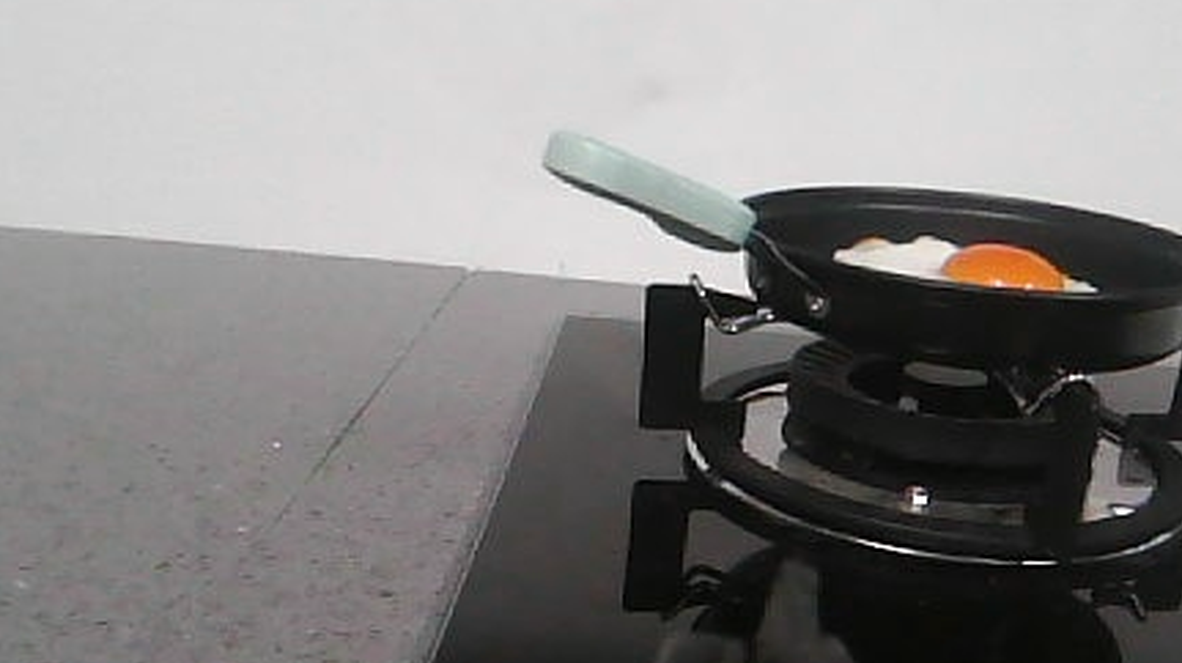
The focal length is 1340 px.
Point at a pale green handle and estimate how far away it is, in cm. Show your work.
Location: (689, 209)
Opposite edges: (546, 148), (747, 235)
Span in pixels = √((747 - 546)² + (235 - 148)²) = 219 px
Actual span ≈ 6.2 cm
Distance from the camera = focal length × actual span / span in pixels = 1340 × 6.2 / 219 = 37.9 cm
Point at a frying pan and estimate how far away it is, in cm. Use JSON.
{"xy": [895, 327], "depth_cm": 38.3}
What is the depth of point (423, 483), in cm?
43.0
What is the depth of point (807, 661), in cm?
11.3
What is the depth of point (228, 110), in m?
0.683
